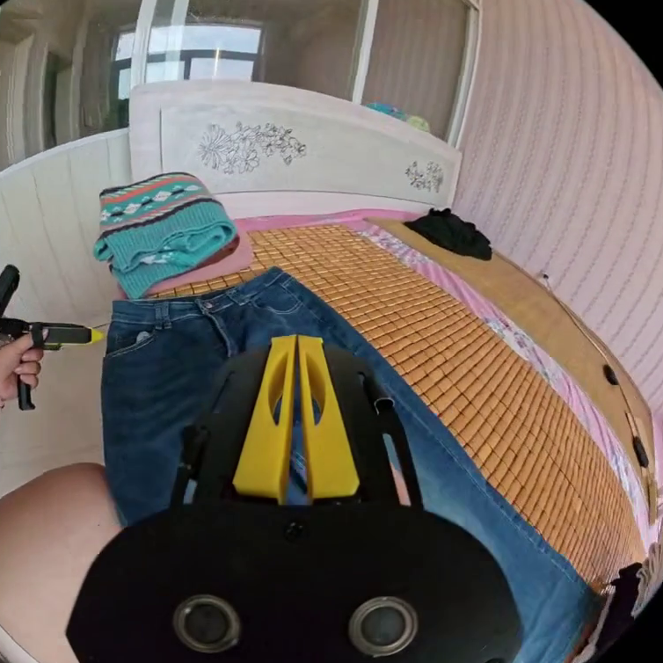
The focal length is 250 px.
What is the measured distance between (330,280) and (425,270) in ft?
1.227

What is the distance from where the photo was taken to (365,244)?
0.840 meters

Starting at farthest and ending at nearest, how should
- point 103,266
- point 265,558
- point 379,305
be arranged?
1. point 103,266
2. point 379,305
3. point 265,558

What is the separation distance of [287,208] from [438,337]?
2.491ft

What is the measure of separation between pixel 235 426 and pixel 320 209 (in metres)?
1.082

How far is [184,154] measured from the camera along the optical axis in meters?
0.593

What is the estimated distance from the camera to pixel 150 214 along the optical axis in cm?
37.6

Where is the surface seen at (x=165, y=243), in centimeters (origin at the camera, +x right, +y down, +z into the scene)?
(-28.6, -16.0, 35.4)

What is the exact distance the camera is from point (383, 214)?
1157mm

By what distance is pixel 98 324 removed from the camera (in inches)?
33.81

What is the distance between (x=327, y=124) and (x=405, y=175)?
20.35 inches

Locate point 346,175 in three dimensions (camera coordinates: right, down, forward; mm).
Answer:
(84, -677, 961)

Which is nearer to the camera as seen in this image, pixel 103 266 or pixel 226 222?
pixel 226 222

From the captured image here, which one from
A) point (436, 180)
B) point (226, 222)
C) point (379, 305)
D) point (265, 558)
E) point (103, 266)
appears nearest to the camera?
point (265, 558)

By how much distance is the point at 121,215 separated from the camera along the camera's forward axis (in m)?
0.360

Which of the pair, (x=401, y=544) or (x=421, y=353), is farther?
(x=421, y=353)

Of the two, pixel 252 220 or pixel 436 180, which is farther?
pixel 436 180

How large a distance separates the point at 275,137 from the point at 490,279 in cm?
98.0

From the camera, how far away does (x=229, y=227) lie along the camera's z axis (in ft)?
1.350

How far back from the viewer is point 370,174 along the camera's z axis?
39.84 inches

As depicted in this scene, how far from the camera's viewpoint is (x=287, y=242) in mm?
730

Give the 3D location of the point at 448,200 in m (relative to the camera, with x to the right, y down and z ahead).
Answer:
(0.765, -0.826, 1.383)

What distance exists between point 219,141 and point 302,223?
428 mm
